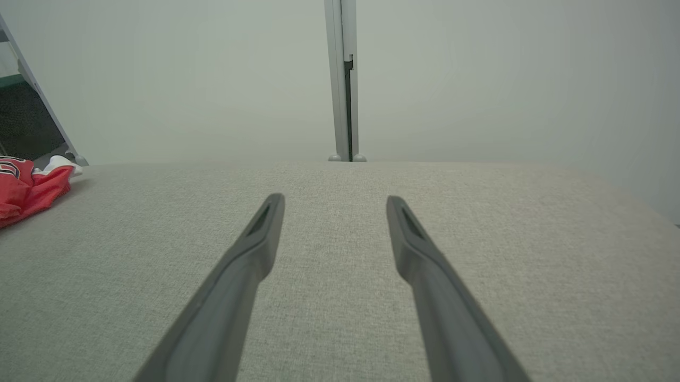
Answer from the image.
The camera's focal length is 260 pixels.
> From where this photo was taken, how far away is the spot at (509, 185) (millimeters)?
346
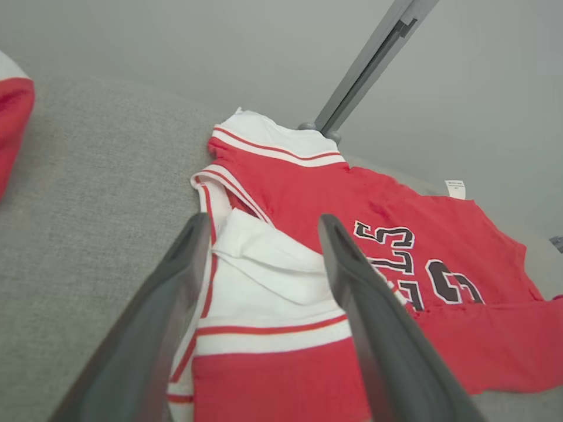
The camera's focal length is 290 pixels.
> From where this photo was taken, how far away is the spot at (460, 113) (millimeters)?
652
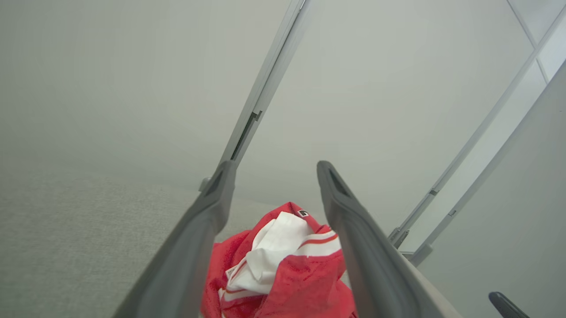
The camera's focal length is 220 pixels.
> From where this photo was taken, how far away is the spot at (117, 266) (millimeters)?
215
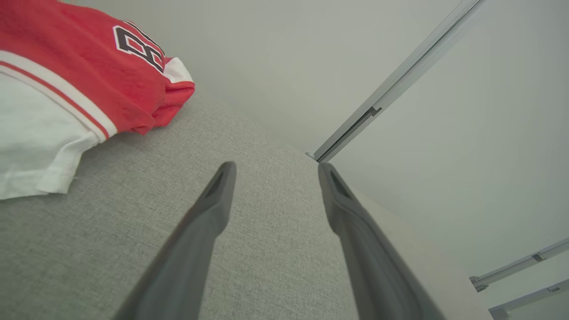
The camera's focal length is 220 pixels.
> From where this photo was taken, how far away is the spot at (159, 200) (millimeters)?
200
